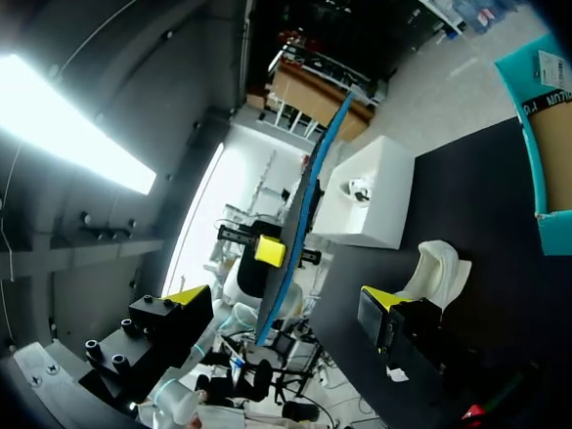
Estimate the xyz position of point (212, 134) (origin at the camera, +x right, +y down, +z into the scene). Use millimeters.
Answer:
(-1848, -2024, 4725)

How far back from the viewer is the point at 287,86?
299.6 cm

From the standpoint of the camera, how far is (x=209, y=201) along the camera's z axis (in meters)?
4.671

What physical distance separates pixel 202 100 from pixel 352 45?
3.434 metres

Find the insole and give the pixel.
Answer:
(300, 216)

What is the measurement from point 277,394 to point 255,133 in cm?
529.3

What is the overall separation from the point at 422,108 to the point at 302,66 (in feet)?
6.459

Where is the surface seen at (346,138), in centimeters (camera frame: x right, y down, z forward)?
(111.5, -141.1, 353.4)

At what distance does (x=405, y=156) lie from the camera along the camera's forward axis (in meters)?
0.542

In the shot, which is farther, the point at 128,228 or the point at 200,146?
the point at 200,146

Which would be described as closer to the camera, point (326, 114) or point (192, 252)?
point (326, 114)

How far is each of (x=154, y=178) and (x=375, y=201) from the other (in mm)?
2552

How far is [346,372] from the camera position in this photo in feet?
1.485

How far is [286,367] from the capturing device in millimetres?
1687

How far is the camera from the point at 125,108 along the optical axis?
192.7 cm

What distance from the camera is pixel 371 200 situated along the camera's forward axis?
492 mm

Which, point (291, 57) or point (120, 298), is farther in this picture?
point (120, 298)

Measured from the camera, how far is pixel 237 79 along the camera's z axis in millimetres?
3779

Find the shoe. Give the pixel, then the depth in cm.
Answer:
[441,270], 27.3 cm
